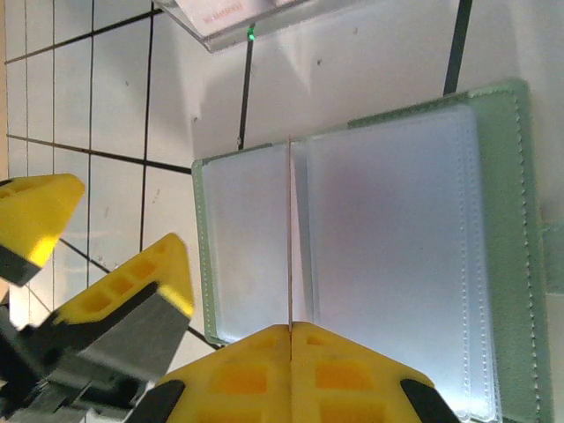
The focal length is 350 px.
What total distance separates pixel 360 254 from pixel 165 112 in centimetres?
16.7

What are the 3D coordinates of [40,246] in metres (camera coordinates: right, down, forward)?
(-0.153, 0.020, 0.218)

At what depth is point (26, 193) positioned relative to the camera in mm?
202

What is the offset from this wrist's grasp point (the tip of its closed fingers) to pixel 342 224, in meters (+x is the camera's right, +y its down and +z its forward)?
(0.021, -0.031, 0.040)

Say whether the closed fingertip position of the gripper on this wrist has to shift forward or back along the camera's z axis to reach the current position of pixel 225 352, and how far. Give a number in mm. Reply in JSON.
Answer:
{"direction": "back", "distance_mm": 18}

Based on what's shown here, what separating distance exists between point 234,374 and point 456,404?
0.08m

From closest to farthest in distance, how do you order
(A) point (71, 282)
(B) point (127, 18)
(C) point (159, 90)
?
(C) point (159, 90)
(B) point (127, 18)
(A) point (71, 282)

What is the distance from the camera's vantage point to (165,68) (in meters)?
0.23

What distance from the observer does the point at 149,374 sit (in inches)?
6.16

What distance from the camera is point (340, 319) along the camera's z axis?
13.7 cm

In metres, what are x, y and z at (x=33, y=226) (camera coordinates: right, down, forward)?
(-0.152, 0.007, 0.211)

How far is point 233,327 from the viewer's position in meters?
0.18

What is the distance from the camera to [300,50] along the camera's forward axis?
0.15 m

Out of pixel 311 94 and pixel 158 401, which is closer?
pixel 158 401

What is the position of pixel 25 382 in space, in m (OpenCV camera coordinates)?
(-0.105, 0.068, 0.141)

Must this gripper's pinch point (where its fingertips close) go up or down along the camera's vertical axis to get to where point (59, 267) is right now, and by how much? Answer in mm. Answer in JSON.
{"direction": "down", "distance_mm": 24}

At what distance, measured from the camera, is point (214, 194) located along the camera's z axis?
184mm

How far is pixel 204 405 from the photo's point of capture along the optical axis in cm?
5.7

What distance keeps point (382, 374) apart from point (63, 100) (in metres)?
0.40

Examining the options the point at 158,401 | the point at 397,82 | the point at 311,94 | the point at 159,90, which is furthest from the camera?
the point at 159,90

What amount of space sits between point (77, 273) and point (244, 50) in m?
0.29

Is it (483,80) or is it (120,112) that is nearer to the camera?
(483,80)

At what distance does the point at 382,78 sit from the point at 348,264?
0.07 m

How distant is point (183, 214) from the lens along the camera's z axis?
221mm

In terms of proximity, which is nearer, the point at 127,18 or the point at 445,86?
the point at 445,86

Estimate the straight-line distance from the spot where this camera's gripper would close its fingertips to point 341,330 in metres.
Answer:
0.05
